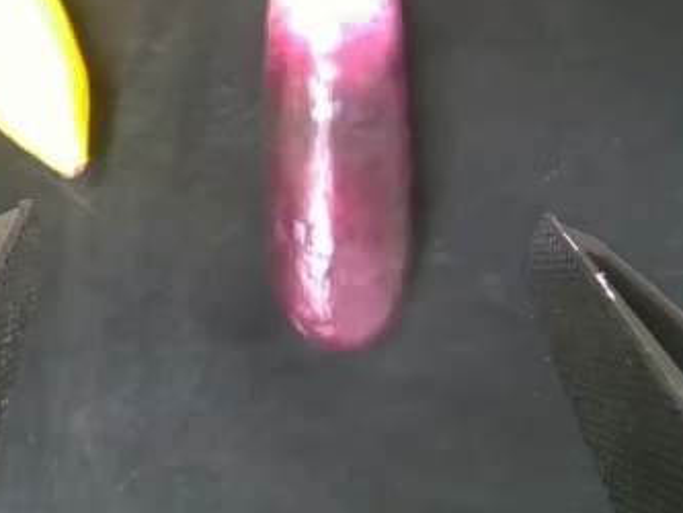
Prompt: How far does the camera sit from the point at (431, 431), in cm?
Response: 25.9cm

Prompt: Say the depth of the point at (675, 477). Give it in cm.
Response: 8.9cm

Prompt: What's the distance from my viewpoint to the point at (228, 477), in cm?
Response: 25.4cm

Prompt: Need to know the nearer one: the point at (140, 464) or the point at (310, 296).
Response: the point at (310, 296)

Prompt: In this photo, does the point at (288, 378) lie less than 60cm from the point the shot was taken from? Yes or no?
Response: yes

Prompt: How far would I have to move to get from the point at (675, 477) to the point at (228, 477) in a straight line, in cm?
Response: 19.5cm

